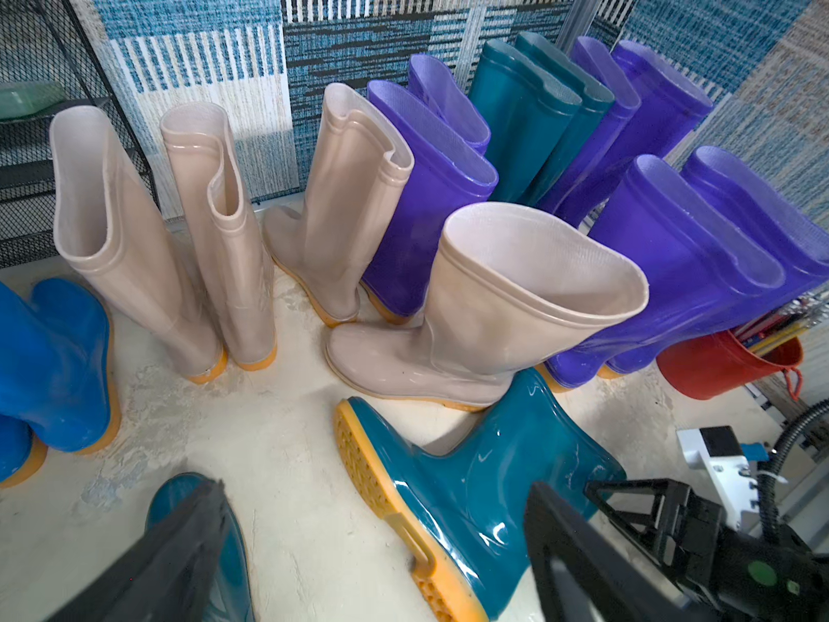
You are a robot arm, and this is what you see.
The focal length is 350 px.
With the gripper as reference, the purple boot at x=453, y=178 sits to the right.
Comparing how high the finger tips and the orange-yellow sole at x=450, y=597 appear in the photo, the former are higher.
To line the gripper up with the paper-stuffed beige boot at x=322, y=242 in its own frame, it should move 0.071 metres left and 0.052 metres down.
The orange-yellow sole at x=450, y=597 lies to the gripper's right.
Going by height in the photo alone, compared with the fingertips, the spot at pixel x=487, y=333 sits higher.
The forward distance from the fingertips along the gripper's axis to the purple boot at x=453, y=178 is 0.265 metres.
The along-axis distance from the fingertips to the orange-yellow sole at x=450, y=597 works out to 0.112 metres.
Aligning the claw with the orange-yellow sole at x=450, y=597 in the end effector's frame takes 0.070 metres right and 0.291 metres down.
